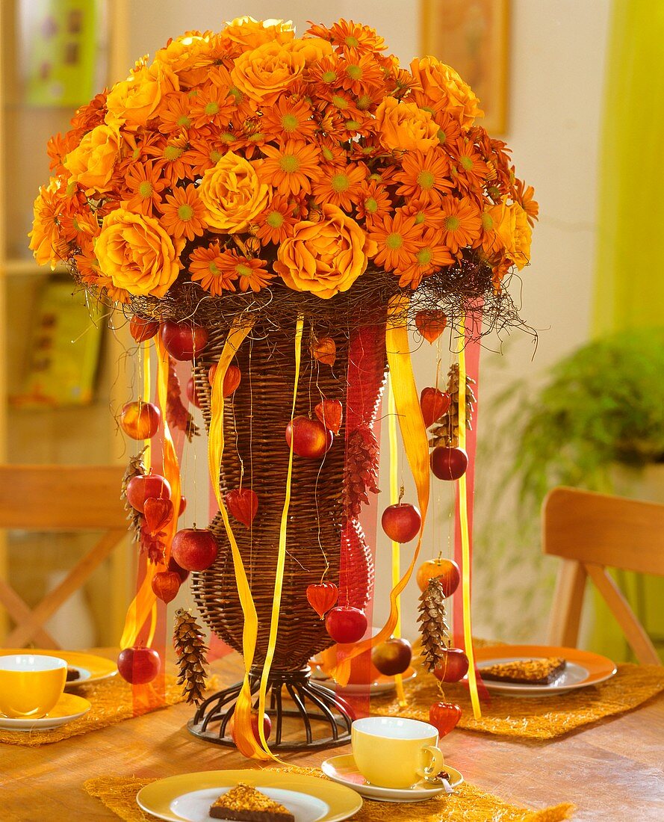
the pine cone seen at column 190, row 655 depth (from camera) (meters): 2.0
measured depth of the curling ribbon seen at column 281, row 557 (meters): 2.0
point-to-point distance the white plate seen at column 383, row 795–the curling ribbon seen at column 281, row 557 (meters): 0.3
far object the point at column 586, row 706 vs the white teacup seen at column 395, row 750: point at column 586, row 706
